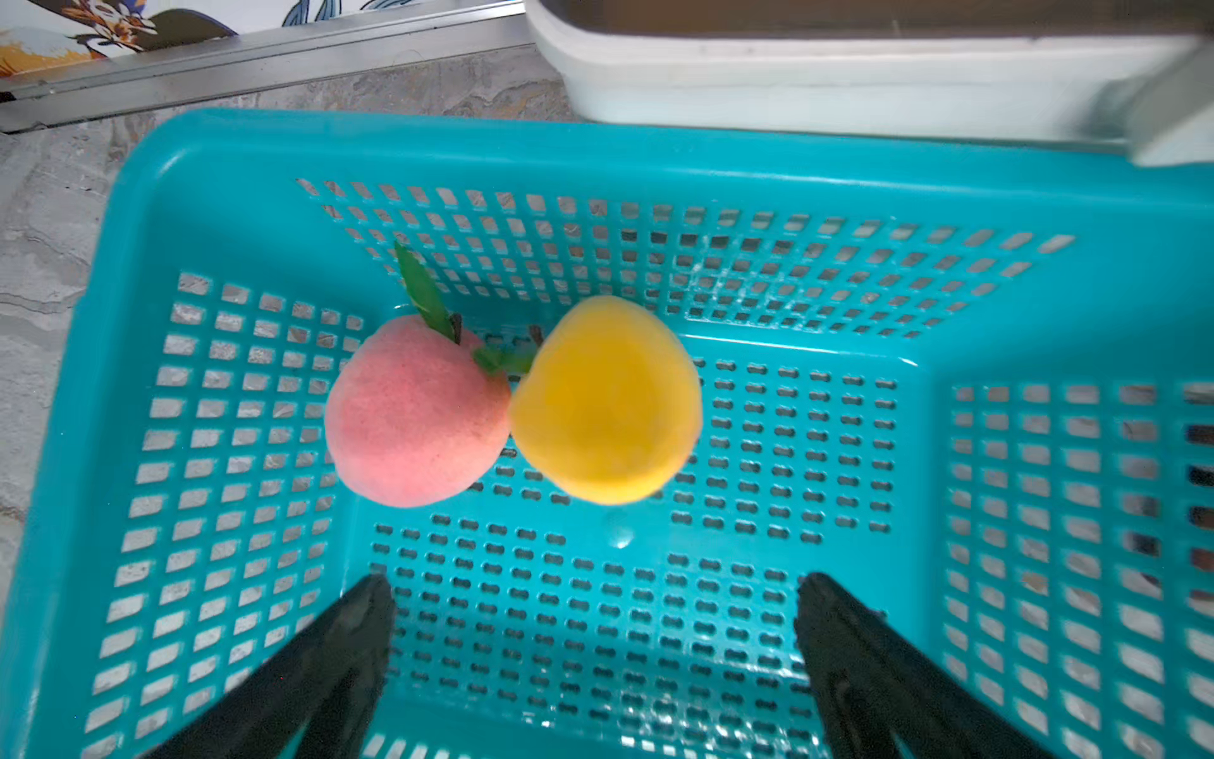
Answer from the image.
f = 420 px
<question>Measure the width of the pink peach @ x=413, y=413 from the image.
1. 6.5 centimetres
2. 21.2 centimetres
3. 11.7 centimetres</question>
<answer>1. 6.5 centimetres</answer>
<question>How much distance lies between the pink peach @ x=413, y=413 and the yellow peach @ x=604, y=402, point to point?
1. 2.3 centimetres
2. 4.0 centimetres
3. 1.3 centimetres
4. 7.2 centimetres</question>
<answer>4. 7.2 centimetres</answer>
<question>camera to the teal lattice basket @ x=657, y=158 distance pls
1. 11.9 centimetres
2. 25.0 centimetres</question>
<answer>1. 11.9 centimetres</answer>
